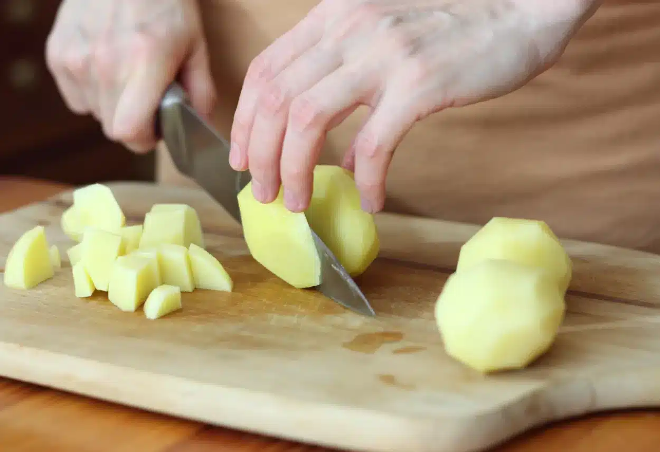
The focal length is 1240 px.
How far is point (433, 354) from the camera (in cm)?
55.9
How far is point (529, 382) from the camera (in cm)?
53.2
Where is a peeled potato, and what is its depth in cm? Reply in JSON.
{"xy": [295, 234], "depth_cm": 62.5}
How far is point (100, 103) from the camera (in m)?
0.77
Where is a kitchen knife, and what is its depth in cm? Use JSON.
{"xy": [229, 182], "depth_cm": 69.7}
